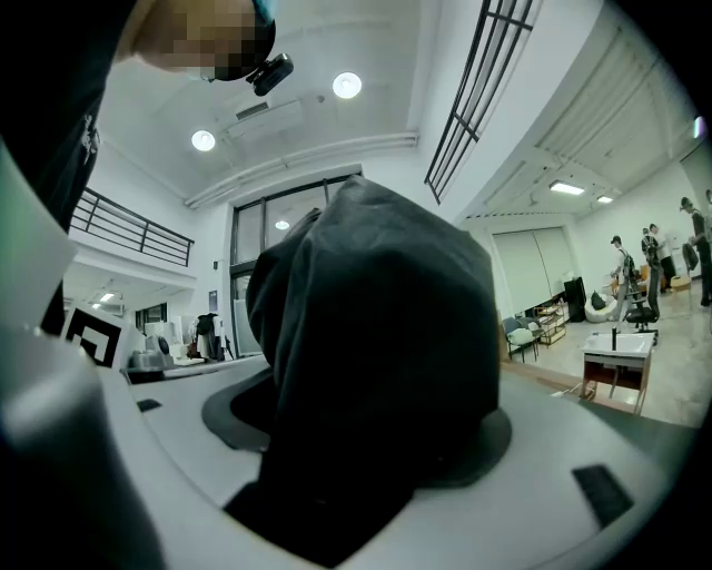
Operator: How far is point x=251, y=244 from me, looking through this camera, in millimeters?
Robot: About 3704 millimeters from the camera.
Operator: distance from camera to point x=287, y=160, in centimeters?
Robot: I'd estimate 317 centimeters.
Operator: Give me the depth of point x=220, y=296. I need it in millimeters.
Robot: I'd say 3157 millimeters.
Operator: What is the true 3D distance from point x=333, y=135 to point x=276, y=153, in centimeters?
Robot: They're about 145 centimeters apart.
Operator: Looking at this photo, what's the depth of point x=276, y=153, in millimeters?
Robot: The depth is 3312 millimeters.
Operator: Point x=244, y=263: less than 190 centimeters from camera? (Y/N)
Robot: N
